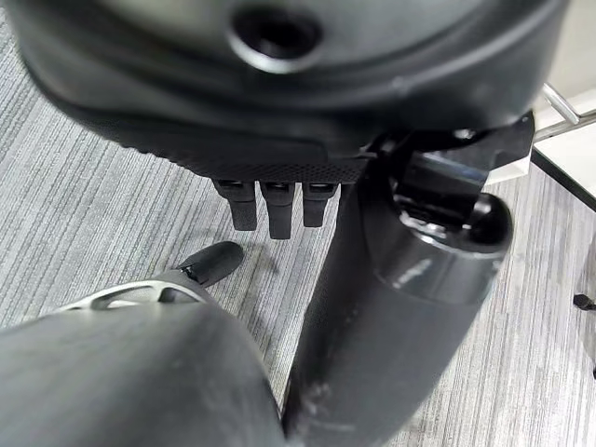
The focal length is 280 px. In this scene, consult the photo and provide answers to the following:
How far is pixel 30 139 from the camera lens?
0.510 metres

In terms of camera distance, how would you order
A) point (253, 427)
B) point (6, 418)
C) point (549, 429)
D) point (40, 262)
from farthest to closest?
point (549, 429) → point (40, 262) → point (253, 427) → point (6, 418)

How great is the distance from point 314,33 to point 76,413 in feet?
0.449

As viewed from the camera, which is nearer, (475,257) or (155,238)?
(475,257)

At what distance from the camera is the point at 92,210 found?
537 mm

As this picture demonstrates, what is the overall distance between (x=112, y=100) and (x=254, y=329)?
629 mm

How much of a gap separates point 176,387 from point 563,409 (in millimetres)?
1448

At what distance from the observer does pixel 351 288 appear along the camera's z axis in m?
0.081

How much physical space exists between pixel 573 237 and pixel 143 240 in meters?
1.463

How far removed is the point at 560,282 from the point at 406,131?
1372mm

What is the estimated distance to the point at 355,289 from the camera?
0.261 feet

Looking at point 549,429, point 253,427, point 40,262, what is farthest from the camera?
point 549,429

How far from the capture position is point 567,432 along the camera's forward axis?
1.023 m

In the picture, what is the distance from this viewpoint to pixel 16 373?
0.381ft

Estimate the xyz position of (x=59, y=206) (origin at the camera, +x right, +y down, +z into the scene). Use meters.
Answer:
(-0.462, -0.052, 0.519)

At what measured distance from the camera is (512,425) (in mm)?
911

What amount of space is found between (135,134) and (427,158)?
6.5 cm

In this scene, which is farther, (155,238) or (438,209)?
(155,238)

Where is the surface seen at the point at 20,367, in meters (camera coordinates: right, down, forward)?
(-0.127, 0.058, 0.121)

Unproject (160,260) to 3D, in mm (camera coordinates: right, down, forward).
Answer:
(-304, 52, 573)

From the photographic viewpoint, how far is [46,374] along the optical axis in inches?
4.76

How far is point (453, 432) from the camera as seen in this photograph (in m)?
0.813

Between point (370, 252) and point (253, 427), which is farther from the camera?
point (253, 427)
